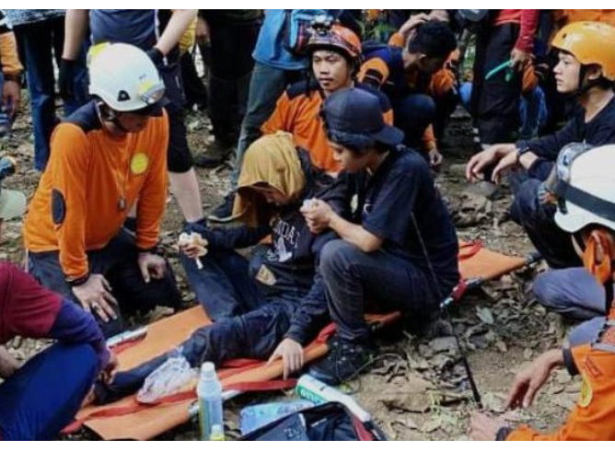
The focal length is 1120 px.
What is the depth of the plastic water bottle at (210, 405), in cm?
386.1
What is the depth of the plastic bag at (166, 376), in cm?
427.3
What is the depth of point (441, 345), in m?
4.602
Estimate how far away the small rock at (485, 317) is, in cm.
486.7
